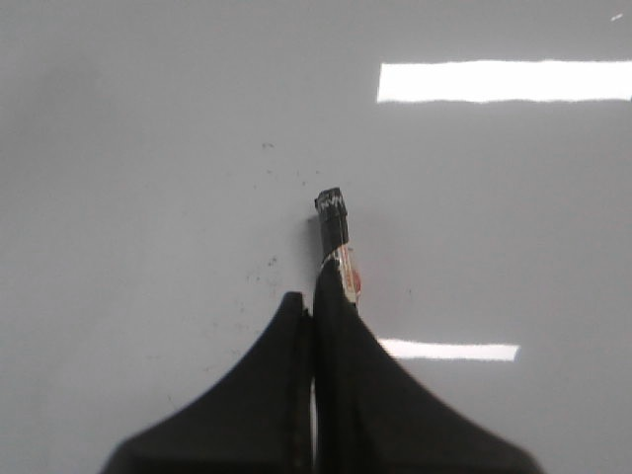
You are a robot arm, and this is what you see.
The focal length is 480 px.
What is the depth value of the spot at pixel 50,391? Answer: 0.329 meters
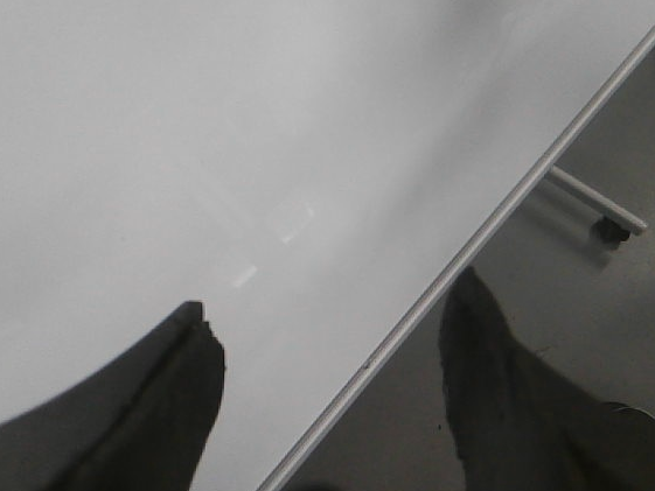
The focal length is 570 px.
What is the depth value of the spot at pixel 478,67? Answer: 0.415 meters
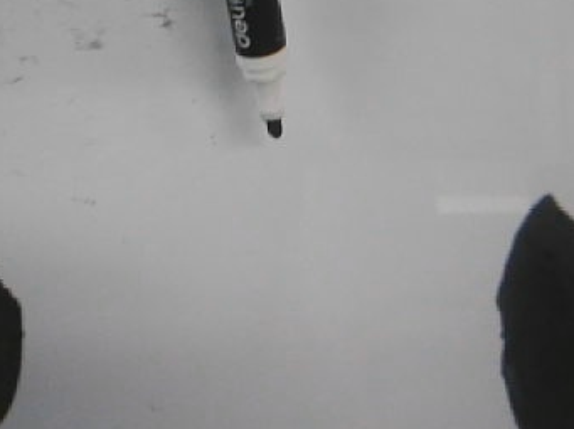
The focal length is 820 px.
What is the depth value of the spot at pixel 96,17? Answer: 0.238 meters
